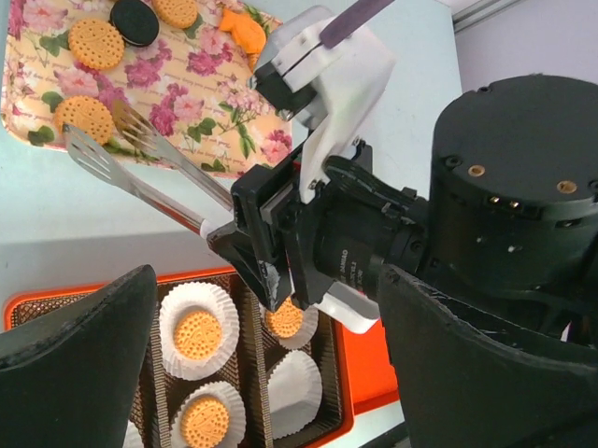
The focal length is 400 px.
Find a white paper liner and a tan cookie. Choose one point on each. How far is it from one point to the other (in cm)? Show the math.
White paper liner: pixel (220, 389), depth ~ 41.0 cm
Tan cookie: pixel (206, 417), depth ~ 39.4 cm
Offset in the image plane ~ 2.4 cm
Depth offset = 41.0 - 39.4 = 1.6 cm
Straight-line distance = sqrt(offset in the image plane**2 + depth offset**2) = sqrt(2.4**2 + 1.6**2) = 2.9 cm
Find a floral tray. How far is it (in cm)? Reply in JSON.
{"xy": [178, 78], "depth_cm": 42.7}
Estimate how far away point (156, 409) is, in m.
0.343
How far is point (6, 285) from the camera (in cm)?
32.4
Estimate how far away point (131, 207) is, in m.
0.389
